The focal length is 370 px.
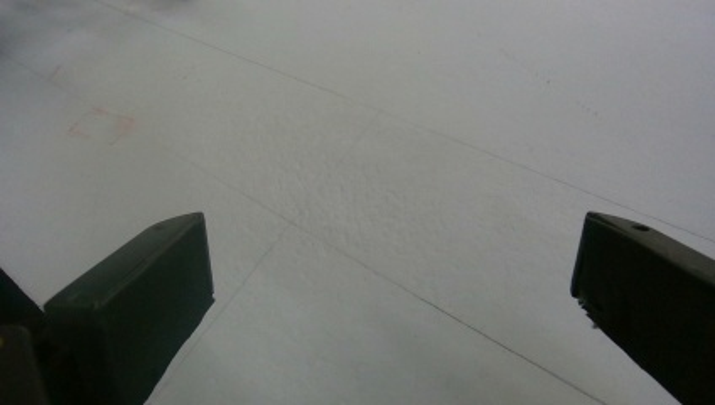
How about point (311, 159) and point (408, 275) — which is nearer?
point (408, 275)

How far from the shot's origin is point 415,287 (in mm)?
175

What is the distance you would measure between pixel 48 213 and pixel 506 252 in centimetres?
26.8

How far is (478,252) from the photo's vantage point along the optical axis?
18.1cm

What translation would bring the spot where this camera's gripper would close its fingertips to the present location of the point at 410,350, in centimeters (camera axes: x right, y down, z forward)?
(1.5, 5.9, 4.9)

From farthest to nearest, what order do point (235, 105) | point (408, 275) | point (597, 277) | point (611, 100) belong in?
point (235, 105)
point (611, 100)
point (408, 275)
point (597, 277)

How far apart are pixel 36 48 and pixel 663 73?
0.48m

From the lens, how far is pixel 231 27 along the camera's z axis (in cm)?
30.1

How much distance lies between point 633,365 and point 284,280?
0.513 feet

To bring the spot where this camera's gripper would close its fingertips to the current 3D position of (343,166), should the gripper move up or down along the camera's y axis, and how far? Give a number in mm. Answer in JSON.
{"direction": "up", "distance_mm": 28}

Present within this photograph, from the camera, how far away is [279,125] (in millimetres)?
239

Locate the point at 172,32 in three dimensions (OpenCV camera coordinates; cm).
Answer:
(-15.5, -14.3, 30.7)

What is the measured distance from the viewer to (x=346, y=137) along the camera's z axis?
0.23 meters

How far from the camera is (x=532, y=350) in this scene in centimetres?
15.6

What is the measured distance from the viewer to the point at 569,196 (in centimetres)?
19.1

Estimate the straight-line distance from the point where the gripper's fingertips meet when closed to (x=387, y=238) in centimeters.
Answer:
7.9

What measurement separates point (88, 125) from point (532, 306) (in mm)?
304

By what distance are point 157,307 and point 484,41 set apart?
265mm

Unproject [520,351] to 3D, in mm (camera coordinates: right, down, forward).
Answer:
(70, 64, 156)

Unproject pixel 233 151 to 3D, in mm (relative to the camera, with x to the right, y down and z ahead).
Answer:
(-78, -32, 232)

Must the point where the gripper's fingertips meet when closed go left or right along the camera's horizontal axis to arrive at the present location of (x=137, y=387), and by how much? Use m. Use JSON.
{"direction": "left", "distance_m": 0.047}

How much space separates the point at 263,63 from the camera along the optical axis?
27.3cm

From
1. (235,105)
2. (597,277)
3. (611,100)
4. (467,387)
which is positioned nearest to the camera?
(597,277)

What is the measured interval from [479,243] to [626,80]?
15.0 centimetres

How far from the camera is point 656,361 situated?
71mm

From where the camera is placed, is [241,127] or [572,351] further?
[241,127]

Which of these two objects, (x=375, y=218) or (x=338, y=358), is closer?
(x=338, y=358)
